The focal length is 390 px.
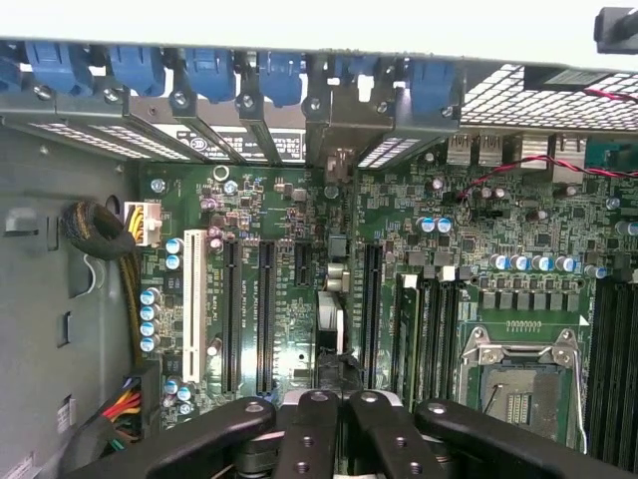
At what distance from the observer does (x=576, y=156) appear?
0.204m

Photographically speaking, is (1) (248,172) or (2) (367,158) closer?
(2) (367,158)

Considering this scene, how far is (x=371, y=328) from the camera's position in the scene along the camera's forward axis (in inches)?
9.17

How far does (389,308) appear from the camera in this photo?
0.771ft

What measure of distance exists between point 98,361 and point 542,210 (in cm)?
26.0

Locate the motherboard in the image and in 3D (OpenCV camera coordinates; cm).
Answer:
(285,206), at (-1.9, -2.2, 22.9)

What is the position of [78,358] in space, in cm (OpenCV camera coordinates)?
(-11.2, 5.4, 18.2)

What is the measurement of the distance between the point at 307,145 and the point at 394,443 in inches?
4.65

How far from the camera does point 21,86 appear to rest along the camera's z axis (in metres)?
0.113

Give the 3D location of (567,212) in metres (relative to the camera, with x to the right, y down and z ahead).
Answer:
(0.151, -0.019, 0.235)

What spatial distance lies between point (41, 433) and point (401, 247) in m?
0.194

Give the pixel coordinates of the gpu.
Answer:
(329, 318)

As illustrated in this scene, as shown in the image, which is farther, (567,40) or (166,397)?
(166,397)

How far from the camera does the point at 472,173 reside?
0.755ft

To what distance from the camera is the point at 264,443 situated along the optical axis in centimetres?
9.0

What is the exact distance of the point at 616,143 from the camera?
21.7cm

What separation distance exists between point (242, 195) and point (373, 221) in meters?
0.078

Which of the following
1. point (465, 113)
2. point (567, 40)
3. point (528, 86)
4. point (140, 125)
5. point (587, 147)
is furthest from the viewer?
point (587, 147)

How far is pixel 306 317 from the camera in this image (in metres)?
0.234
